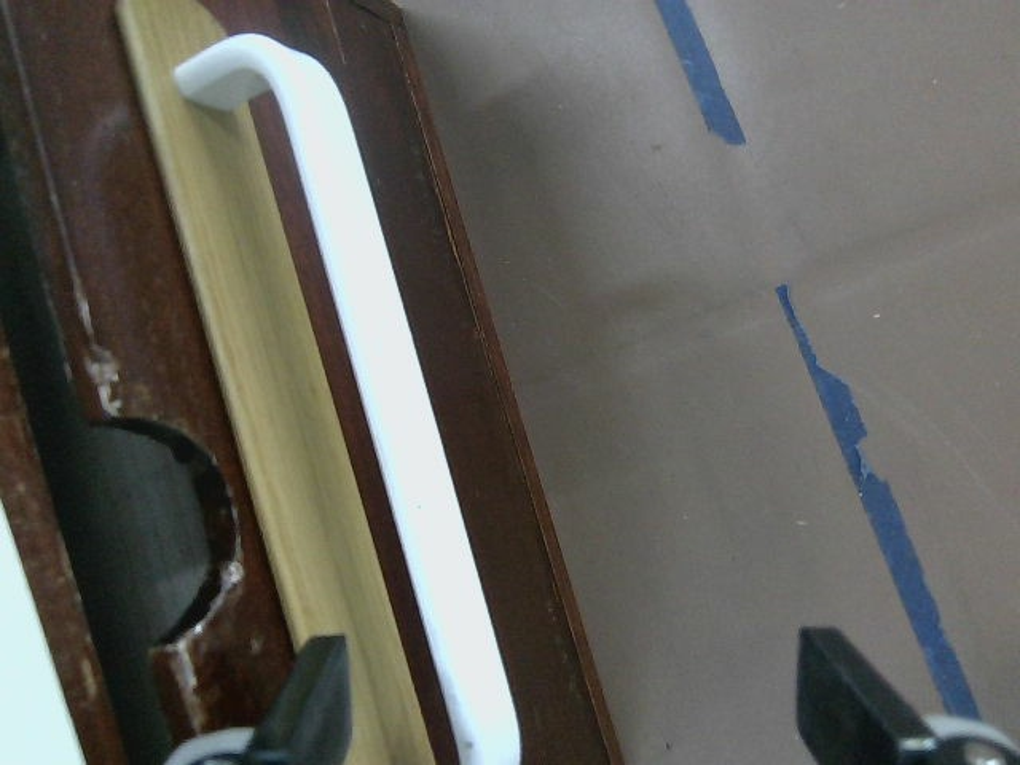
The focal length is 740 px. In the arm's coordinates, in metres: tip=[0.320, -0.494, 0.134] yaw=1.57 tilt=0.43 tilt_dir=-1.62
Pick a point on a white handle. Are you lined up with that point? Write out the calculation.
White handle: at (243, 67)
Spot straight below the gripper: (569, 654)
Error right in the picture ≈ -0.055 m
Error up in the picture ≈ 0.123 m
Picture right, in the arm's axes = (cos(yaw), sin(yaw)) = (cos(1.57), sin(1.57)) = (0.001, 1.000)
Picture up, in the arm's axes = (-sin(yaw), cos(yaw)) = (-1.000, 0.001)
Move = error right × picture right + error up × picture up = -0.055 × (0.001, 1.000) + 0.123 × (-1.000, 0.001) = (-0.123, -0.055) m
Goal = tip + move = (0.320, -0.494) + (-0.123, -0.055) = (0.197, -0.549) m
Distance to move = √((-0.123)² + (-0.055)²) = 0.135 m
Lined up (within 0.02 m)? 0.135 ≥ 0.02, so no
